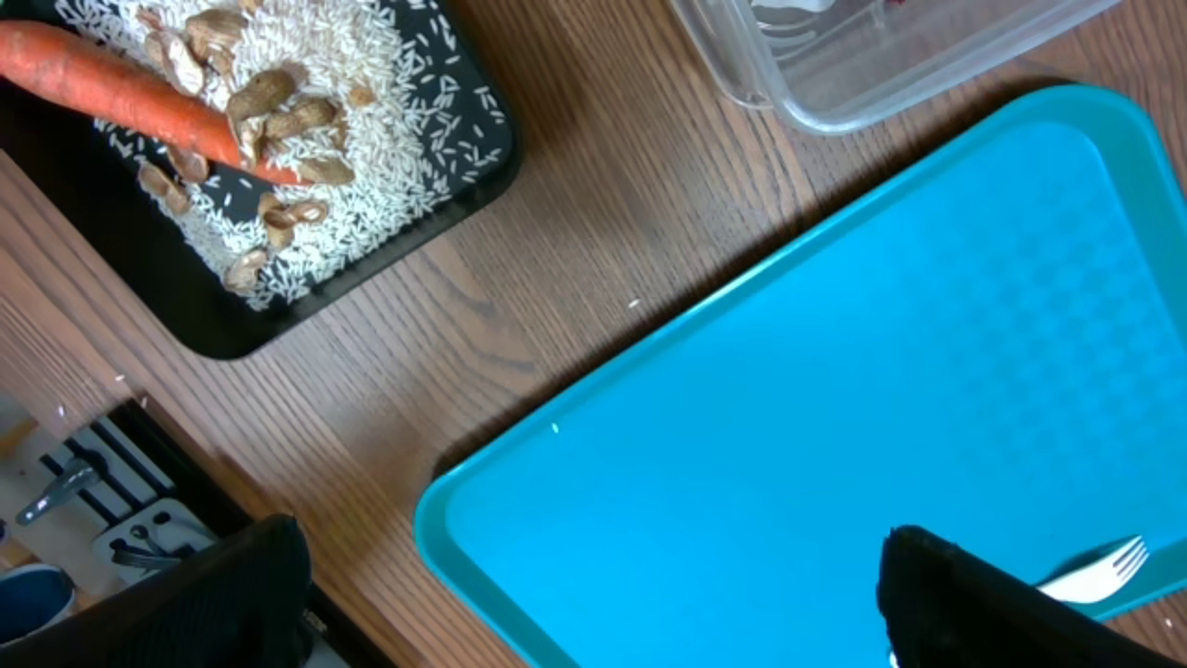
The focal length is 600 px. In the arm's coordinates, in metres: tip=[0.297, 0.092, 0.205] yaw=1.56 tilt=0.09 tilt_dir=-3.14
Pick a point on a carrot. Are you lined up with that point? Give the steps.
Carrot: at (71, 73)
Going straight down, the gripper lands at: (596, 249)
Offset right in the picture ≈ -0.217 m
Offset up in the picture ≈ 0.079 m
Picture right, in the arm's axes = (cos(yaw), sin(yaw)) = (cos(1.56), sin(1.56)) = (0.011, 1.000)
Picture up, in the arm's axes = (-sin(yaw), cos(yaw)) = (-1.000, 0.011)
Move = offset right × picture right + offset up × picture up = -0.217 × (0.011, 1.000) + 0.079 × (-1.000, 0.011) = (-0.081, -0.216) m
Goal = tip + move = (0.297, 0.092) + (-0.081, -0.216) = (0.216, -0.124) m
Distance to move = √((-0.081)² + (-0.216)²) = 0.231 m
Lined up (within 0.02 m)? 0.231 ≥ 0.02, so no
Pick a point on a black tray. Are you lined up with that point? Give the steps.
Black tray: at (51, 140)
Going straight down, the gripper lands at: (596, 249)
Offset right in the picture ≈ -0.250 m
Offset up in the picture ≈ 0.051 m
Picture right, in the arm's axes = (cos(yaw), sin(yaw)) = (cos(1.56), sin(1.56)) = (0.011, 1.000)
Picture up, in the arm's axes = (-sin(yaw), cos(yaw)) = (-1.000, 0.011)
Move = offset right × picture right + offset up × picture up = -0.250 × (0.011, 1.000) + 0.051 × (-1.000, 0.011) = (-0.054, -0.249) m
Goal = tip + move = (0.297, 0.092) + (-0.054, -0.249) = (0.243, -0.157) m
Distance to move = √((-0.054)² + (-0.249)²) = 0.255 m
Lined up (within 0.02 m)? 0.255 ≥ 0.02, so no
